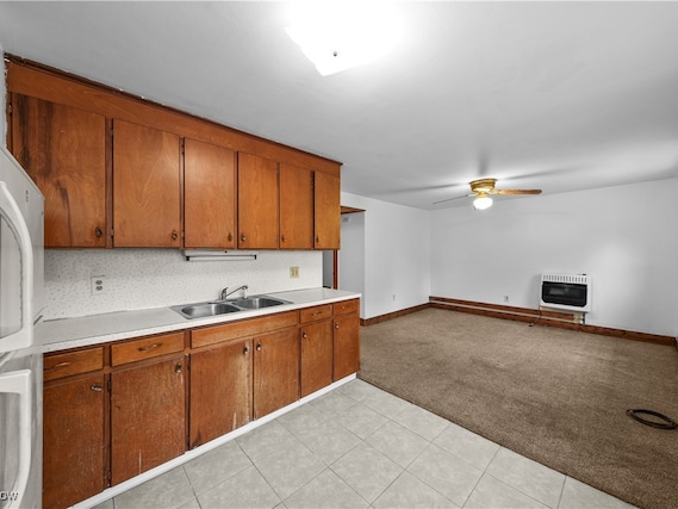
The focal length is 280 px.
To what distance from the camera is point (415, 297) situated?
6.47 metres

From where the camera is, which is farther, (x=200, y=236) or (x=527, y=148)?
(x=527, y=148)

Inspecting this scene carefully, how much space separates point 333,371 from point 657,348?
4.71 meters

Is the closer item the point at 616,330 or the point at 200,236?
the point at 200,236

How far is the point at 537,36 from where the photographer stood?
1391mm

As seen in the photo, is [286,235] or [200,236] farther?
[286,235]

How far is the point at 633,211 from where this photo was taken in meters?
4.49

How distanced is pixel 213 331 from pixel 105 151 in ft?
4.51

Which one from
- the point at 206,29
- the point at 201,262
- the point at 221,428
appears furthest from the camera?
the point at 201,262

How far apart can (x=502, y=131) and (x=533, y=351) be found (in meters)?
3.12

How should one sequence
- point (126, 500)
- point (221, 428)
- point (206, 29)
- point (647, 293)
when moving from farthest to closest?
point (647, 293), point (221, 428), point (126, 500), point (206, 29)

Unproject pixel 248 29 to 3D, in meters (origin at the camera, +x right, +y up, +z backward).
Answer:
(-0.43, 1.06, -1.33)

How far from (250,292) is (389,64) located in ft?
7.34

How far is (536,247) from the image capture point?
547cm

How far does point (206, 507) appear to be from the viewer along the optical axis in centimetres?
155

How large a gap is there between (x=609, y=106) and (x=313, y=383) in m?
3.18

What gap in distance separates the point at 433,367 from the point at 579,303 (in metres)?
3.23

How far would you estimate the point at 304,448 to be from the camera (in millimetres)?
2019

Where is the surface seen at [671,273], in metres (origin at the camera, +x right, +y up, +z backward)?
(4.82, -0.28, -4.24)

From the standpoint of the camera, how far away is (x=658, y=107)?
2106 mm

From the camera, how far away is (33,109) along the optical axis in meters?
1.57

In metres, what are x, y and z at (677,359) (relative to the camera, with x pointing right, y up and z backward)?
(4.30, -1.34, -3.72)

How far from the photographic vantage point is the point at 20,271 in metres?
0.88
